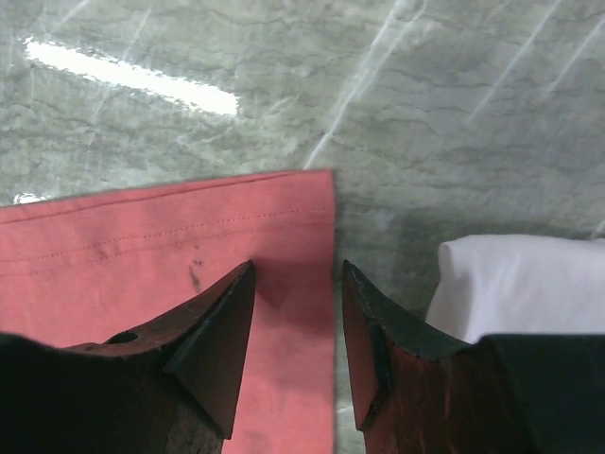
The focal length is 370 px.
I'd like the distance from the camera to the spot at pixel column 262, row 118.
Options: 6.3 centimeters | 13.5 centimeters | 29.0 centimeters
13.5 centimeters

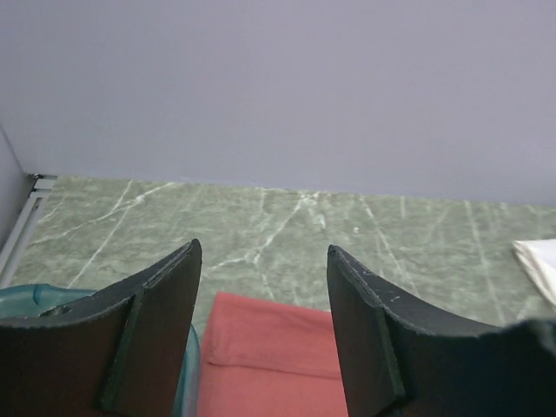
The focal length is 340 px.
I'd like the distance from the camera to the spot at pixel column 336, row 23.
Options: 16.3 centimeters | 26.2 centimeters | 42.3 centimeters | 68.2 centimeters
42.3 centimeters

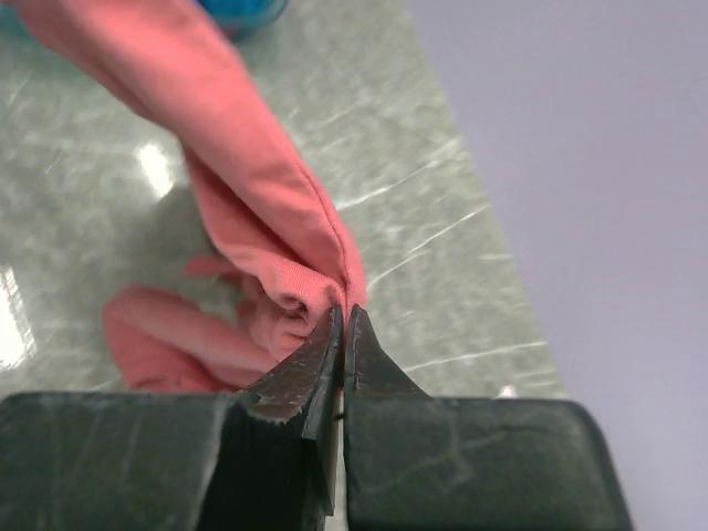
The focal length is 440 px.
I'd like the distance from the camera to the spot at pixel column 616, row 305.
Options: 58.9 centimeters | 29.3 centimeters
58.9 centimeters

